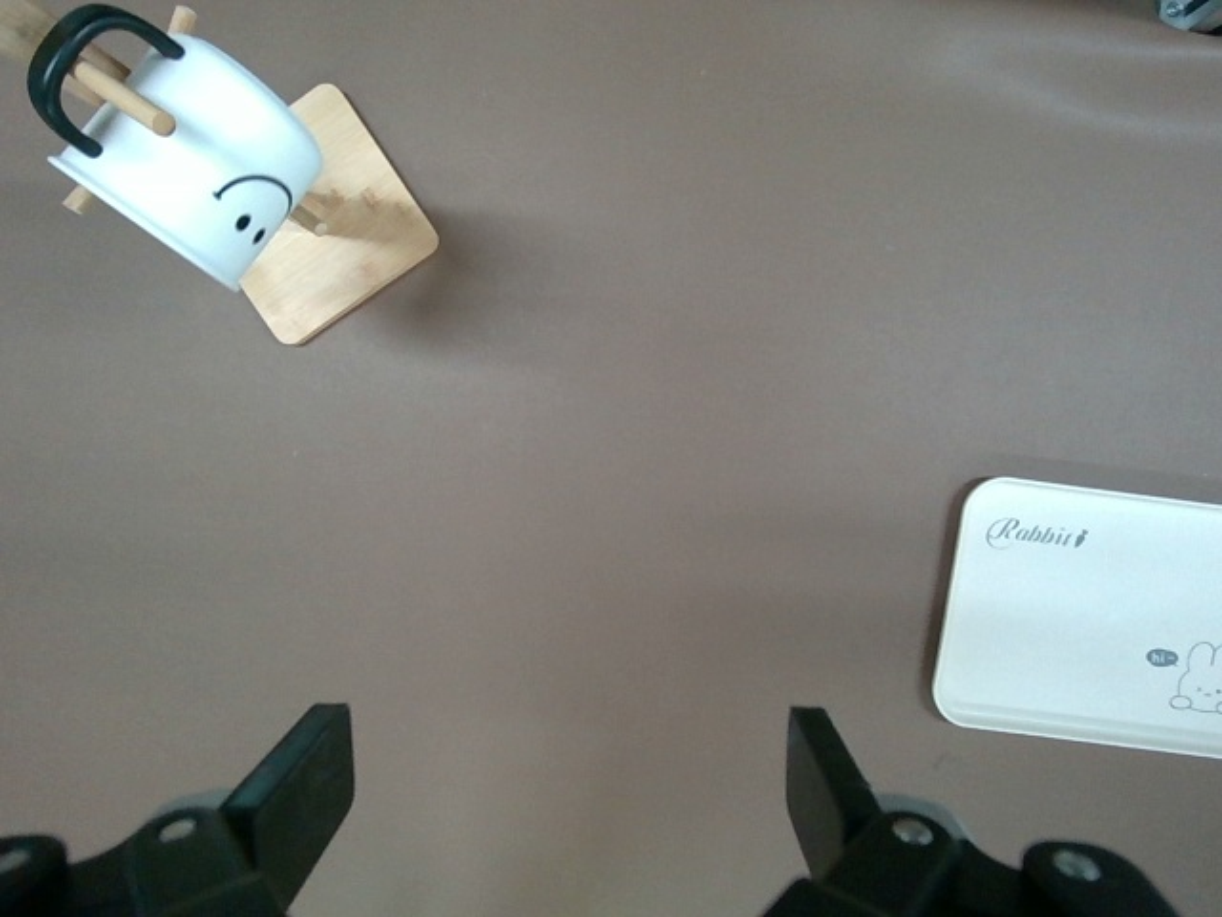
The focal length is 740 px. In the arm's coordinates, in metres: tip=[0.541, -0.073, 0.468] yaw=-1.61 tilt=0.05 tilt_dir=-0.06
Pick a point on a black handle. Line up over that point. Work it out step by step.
Black handle: at (52, 56)
Where the gripper would land: (606, 515)
Error right in the picture ≈ -0.219 m
Error up in the picture ≈ 0.229 m
Picture right, in the arm's axes = (cos(yaw), sin(yaw)) = (cos(-1.61), sin(-1.61)) = (-0.039, -0.999)
Picture up, in the arm's axes = (-sin(yaw), cos(yaw)) = (0.999, -0.039)
Move = error right × picture right + error up × picture up = -0.219 × (-0.039, -0.999) + 0.229 × (0.999, -0.039) = (0.237, 0.210) m
Target = tip + move = (0.541, -0.073) + (0.237, 0.210) = (0.778, 0.137) m
Distance to move = √(0.237² + 0.210²) = 0.317 m
Lined up already (within 0.02 m)? 0.317 ≥ 0.02, so no
